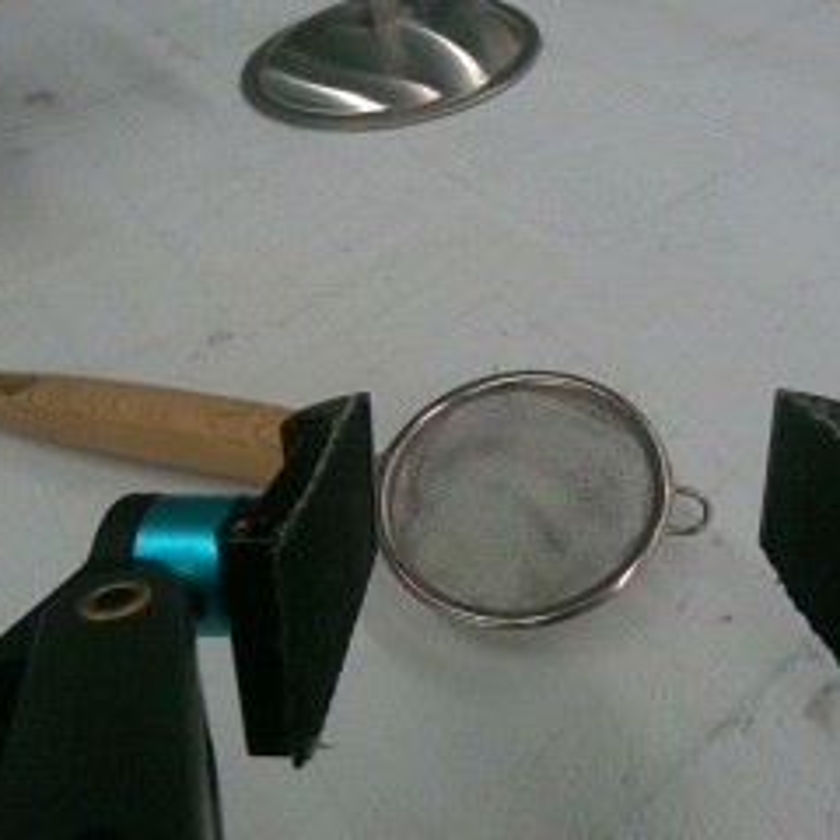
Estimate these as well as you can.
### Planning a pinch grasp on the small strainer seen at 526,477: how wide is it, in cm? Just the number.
6.8

